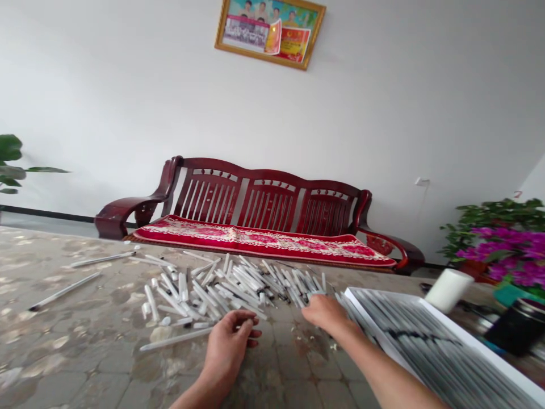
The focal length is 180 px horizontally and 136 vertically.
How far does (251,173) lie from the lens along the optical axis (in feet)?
4.66

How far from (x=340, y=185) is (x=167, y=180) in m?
1.44

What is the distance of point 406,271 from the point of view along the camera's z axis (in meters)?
1.18

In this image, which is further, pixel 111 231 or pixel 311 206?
pixel 311 206

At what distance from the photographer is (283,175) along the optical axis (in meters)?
1.51

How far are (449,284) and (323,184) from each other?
3.746 feet

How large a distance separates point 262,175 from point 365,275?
3.609ft

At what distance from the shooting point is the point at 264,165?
159.6 centimetres

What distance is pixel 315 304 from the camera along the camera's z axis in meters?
0.42

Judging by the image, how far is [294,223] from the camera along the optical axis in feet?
4.99

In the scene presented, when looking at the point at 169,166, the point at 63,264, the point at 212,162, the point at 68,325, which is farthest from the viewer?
the point at 212,162

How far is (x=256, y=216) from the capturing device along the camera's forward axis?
4.796 feet

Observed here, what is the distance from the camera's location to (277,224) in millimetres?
1510

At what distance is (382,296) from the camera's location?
581mm

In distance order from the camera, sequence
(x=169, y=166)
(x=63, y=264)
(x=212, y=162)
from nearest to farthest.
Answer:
1. (x=63, y=264)
2. (x=169, y=166)
3. (x=212, y=162)

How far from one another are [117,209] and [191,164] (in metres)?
0.74

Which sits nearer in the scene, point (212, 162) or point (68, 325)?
point (68, 325)

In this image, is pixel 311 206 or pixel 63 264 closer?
pixel 63 264

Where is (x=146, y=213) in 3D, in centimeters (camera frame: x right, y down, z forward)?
(-80.6, 7.7, 108.0)

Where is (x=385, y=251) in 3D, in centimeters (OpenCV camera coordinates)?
(79.8, 44.4, 135.3)

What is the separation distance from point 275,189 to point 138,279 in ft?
3.90

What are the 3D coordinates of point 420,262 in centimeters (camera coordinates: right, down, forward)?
(87.4, 45.7, 115.4)

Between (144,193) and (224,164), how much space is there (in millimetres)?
729
